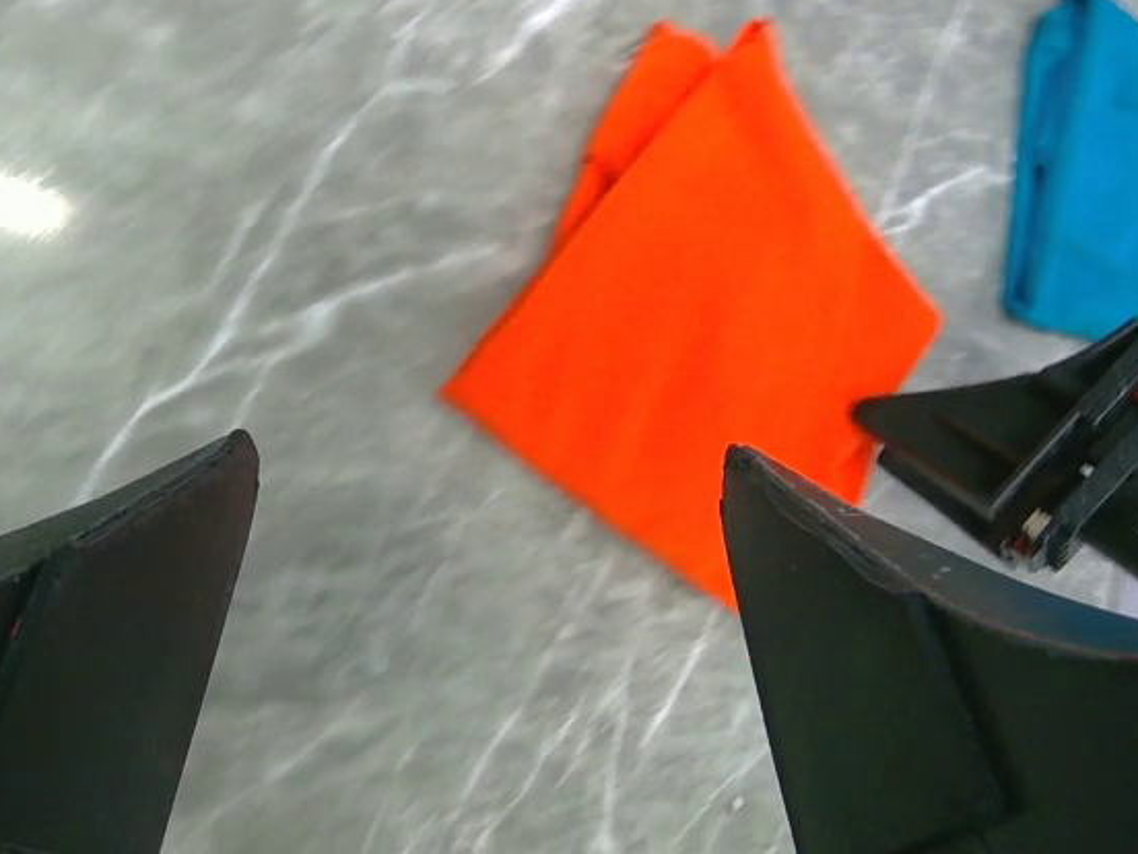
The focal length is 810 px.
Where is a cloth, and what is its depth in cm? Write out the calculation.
Pixel: (720, 302)
Opposite edges: (607, 520), (822, 148)
Apparent span = sqrt((822 - 607)^2 + (520 - 148)^2) = 430 px
True span: about 20.7 cm
Depth = focal length * true span / apparent span = 810 * 20.7 / 430 = 39.0 cm
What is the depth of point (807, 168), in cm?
38.7
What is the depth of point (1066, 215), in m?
0.545
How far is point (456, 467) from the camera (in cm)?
33.6
